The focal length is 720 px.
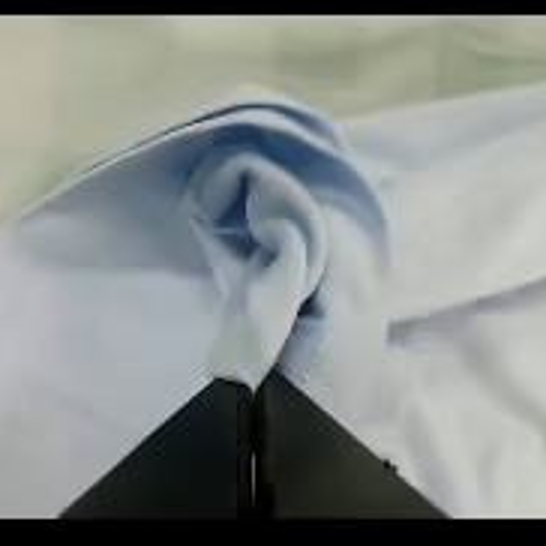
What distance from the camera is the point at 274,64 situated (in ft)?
0.900

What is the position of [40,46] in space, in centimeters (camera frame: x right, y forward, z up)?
(-7.5, 23.3, 7.4)

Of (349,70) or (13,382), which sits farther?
(349,70)

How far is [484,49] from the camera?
1.068ft

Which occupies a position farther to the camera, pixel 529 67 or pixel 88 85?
pixel 529 67

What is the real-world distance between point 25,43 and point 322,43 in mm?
114

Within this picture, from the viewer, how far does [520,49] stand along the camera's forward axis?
33.6 cm

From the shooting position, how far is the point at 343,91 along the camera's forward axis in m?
0.290

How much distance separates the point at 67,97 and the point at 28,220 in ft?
0.144

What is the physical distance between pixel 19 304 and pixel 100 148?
0.193 feet

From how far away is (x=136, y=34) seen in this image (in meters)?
0.248

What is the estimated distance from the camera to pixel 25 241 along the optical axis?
0.748 ft

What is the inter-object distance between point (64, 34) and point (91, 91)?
2.0 centimetres

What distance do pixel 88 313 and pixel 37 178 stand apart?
0.047 meters

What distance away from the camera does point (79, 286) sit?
0.767 ft

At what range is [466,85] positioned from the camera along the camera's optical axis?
1.054ft

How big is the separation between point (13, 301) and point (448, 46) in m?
0.211

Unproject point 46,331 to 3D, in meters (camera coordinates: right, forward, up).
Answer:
(-0.073, 0.232, -0.019)

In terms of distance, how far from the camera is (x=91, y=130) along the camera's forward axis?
24.2 centimetres

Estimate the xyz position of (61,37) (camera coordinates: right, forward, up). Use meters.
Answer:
(-0.069, 0.236, 0.077)
